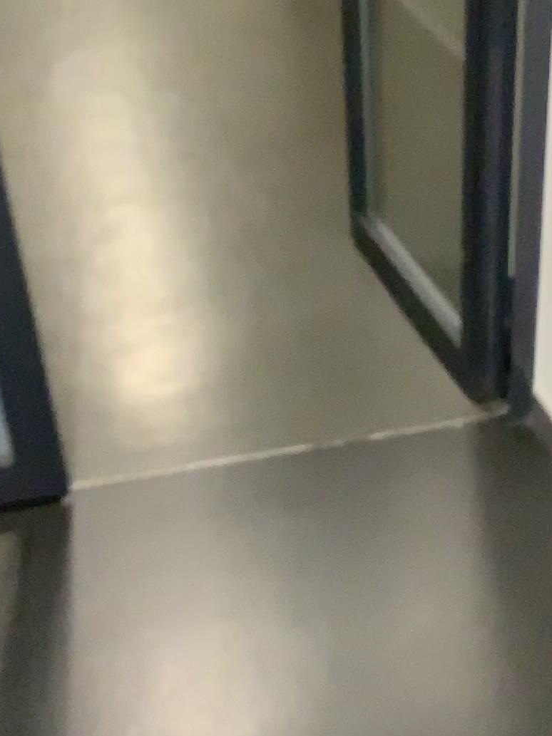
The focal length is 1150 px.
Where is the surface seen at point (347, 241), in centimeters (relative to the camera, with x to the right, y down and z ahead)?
(20, -35, 316)

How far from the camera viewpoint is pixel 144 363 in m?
2.66

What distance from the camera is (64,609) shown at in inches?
78.4

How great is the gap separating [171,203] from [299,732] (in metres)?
2.05

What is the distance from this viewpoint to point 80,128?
4103mm

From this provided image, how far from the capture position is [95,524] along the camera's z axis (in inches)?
86.1

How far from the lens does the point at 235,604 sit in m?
1.98

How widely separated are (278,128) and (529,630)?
250cm

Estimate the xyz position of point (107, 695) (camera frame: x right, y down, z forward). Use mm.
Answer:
(-260, 505, 1819)

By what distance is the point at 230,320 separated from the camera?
2.81m

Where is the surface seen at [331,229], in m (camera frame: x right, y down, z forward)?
(0.16, -0.39, 3.24)

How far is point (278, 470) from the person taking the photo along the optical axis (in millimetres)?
2292

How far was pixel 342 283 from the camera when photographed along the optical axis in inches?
116

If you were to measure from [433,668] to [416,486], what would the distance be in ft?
1.53

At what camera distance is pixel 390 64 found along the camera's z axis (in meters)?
4.22
